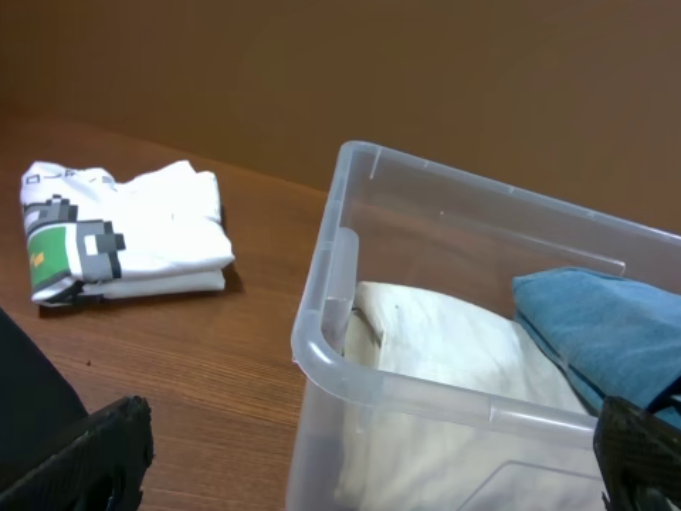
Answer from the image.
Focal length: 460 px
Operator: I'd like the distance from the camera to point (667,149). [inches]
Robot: 21.1 inches.
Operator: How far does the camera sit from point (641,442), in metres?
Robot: 0.075 metres.
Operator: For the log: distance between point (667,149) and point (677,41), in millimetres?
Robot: 126 millimetres.
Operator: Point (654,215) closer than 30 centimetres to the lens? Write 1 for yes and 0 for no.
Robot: 0
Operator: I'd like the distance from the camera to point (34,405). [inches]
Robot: 10.1 inches.
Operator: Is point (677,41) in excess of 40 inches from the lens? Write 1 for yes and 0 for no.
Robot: 0
